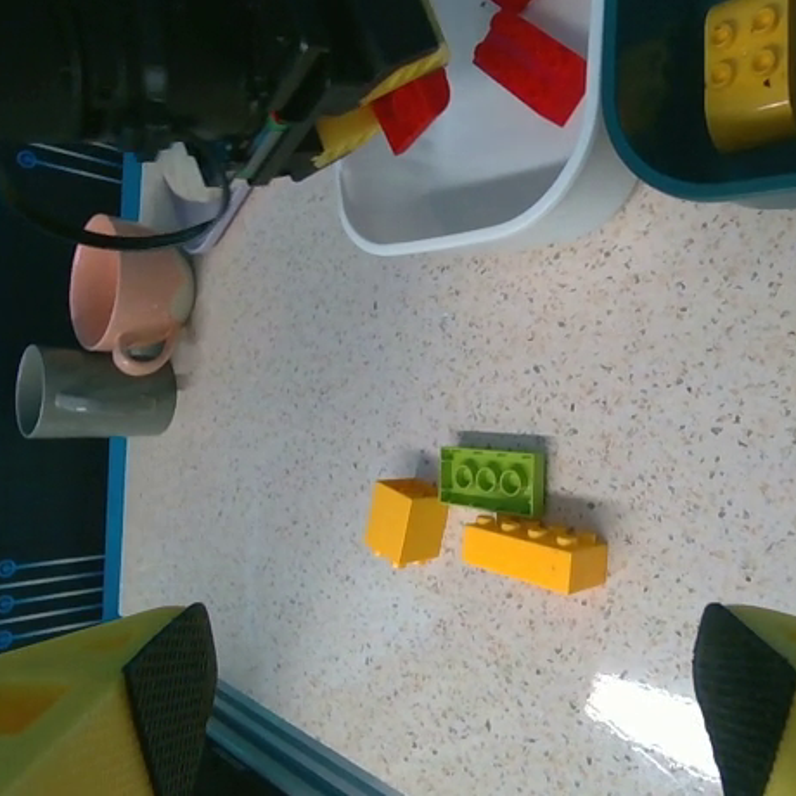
> Relative to the gripper, is the yellow brick at pixel (755, 30) on the right or the left in this photo?
Right
> Would the gripper's fingertips be past the yellow brick at pixel (755, 30) after a 40cm push forward? True or false?
True
